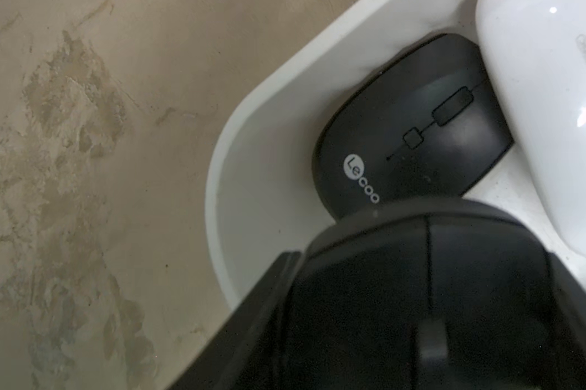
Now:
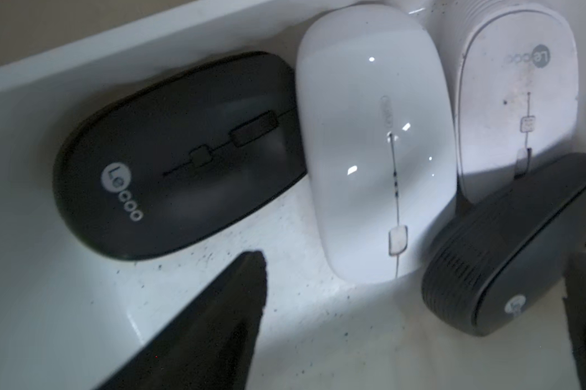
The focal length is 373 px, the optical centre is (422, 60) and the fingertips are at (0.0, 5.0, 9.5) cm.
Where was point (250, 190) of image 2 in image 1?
[463, 166]
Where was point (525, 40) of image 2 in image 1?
out of view
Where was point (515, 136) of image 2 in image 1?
out of view
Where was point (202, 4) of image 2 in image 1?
out of view
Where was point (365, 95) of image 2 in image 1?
[556, 40]
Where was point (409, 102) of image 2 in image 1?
out of view
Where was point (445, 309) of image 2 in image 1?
out of view
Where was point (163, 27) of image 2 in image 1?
[350, 22]
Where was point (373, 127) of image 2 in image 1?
[575, 72]
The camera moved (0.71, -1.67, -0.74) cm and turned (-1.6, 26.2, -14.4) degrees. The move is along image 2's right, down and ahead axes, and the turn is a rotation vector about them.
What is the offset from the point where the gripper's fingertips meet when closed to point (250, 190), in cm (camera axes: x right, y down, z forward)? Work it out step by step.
Match in image 1: (463, 166)
Lens distortion: small
Corrected for the turn = (463, 166) rotated by (1.6, -26.2, 14.4) degrees = (260, 147)
Parallax in y = 147 - 190 = -43 px
Pixels from centre = 147 - 60 = 87 px
Depth = (focal length · move down - pixels from centre · move ahead) / parallax = (373 · (-1.67) - 87 · (-0.74)) / (-43) = (-622.91 - (-64.38)) / (-43) = -558.53 / (-43) = 13.0 cm
Right of the camera ≈ -6.0 cm
Down from the camera ≈ 4.3 cm
From the fingertips = (right, down, depth) - fingertips = (-6.0, 4.3, 13.0) - (0.0, 5.0, 9.5) = (-6.0, -0.7, 3.5) cm
If I closed now, would that point be between the fingertips? no
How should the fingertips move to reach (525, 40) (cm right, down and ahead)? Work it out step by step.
Match in image 1: out of view, so can't triangulate
Depth ≈ 14.8 cm
Right of the camera = (x - centre x) · depth / focal length = (525 - 422) · 14.8 / 373 = 4.1 cm
Down from the camera = (y - centre y) · depth / focal length = (40 - 60) · 14.8 / 373 = -0.8 cm
From the fingertips = (right, down, depth) - fingertips = (4.1, -0.8, 14.8) - (0.0, 5.0, 9.5) = (4.1, -5.8, 5.3) cm
If I closed now, would that point be between the fingertips? no
